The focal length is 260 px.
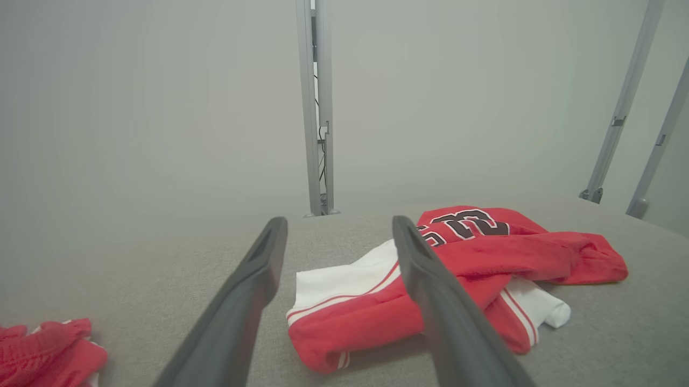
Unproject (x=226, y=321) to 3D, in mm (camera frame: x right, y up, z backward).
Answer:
(-29, -29, -64)

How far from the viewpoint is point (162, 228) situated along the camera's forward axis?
2.225ft

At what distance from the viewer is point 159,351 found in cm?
22.1

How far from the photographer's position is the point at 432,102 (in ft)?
2.341

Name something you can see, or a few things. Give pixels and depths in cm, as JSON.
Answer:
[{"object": "slim grey metal posts", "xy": [619, 107], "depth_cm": 81.5}]

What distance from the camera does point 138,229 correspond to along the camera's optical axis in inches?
26.17

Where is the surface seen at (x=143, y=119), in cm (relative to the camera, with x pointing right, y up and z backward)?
(-45.5, 19.5, -57.5)

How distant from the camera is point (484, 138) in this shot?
0.782 m

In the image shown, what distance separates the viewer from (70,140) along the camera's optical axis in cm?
55.3

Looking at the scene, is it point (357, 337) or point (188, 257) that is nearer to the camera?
point (357, 337)

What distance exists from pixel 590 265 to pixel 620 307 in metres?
0.052

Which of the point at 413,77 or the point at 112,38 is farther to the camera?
the point at 413,77

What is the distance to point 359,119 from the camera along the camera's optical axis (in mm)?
696

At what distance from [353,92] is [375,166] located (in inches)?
8.24

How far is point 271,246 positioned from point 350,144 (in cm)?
65.5

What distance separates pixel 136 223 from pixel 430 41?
884mm

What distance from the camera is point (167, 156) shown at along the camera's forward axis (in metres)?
0.616

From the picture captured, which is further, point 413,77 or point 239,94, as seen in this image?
point 413,77
